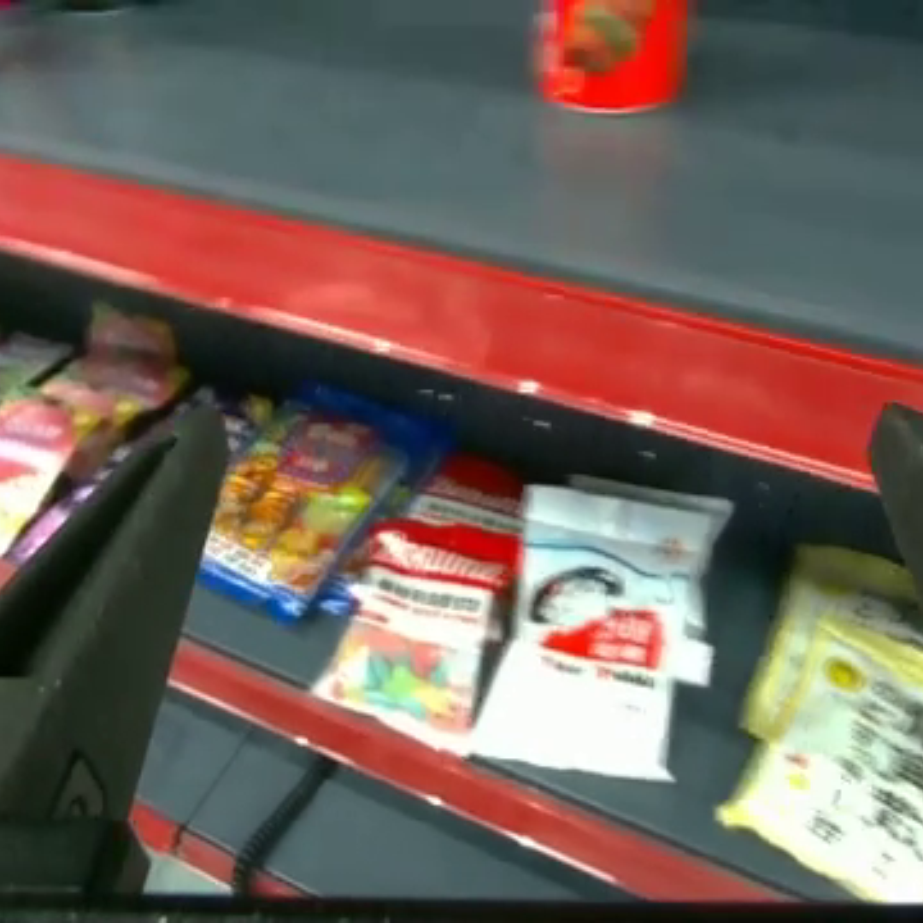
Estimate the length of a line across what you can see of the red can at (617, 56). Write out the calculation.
Physical size ≈ 6.4 cm
Opposite edges: (539, 56), (683, 56)
Apparent size = 683 − 539 = 144 px
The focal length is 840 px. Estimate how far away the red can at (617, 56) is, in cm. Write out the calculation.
Depth = focal length × physical size / apparent size = 840 × 6.4 / 144 = 37.3 cm
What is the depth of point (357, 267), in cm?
30.7
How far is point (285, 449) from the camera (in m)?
0.783
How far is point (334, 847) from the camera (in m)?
0.953
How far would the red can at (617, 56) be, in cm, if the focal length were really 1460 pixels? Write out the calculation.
Depth = focal length × physical size / apparent size = 1460 × 6.4 / 144 = 64.9 cm
